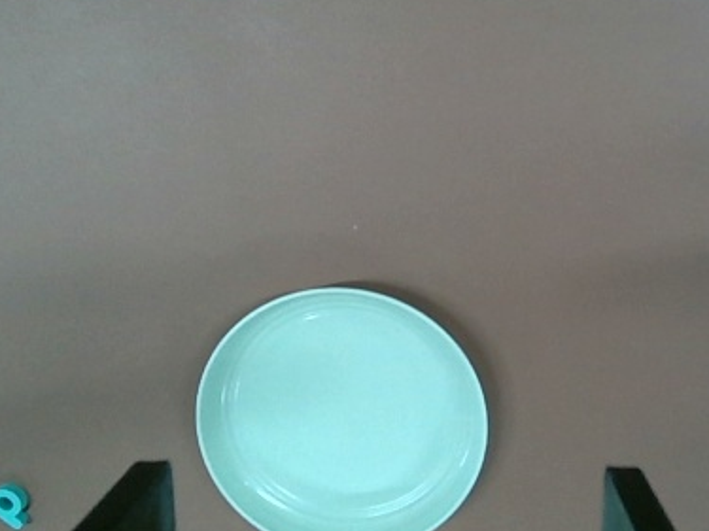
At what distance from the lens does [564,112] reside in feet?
1.47

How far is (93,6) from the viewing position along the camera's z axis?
1.576 ft

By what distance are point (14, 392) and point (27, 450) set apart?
0.05 m

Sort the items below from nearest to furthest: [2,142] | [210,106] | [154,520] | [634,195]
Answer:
[154,520], [634,195], [210,106], [2,142]

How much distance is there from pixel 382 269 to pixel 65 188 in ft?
0.73

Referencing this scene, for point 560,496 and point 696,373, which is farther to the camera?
point 560,496

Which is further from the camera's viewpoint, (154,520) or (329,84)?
(329,84)

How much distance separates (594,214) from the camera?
462 millimetres

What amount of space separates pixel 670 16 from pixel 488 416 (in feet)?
0.96

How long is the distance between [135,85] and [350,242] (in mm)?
174

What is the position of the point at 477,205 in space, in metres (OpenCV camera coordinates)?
(0.081, -0.040, 0.473)

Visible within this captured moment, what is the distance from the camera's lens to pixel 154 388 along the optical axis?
0.55m

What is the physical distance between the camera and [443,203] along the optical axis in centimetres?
47.7

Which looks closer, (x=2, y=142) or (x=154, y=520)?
(x=154, y=520)

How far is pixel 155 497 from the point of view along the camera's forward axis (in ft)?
0.49

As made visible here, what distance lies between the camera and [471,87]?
45.4 centimetres

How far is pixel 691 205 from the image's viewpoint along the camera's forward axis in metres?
0.45

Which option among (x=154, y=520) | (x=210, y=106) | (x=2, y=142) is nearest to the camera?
(x=154, y=520)

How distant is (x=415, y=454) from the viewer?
52.3 cm

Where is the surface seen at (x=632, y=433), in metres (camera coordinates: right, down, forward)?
(0.194, 0.118, 0.499)

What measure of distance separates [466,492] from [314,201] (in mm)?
223

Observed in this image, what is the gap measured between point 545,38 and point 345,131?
0.461 feet

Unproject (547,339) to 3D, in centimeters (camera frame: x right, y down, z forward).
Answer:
(13.2, 5.0, 49.0)
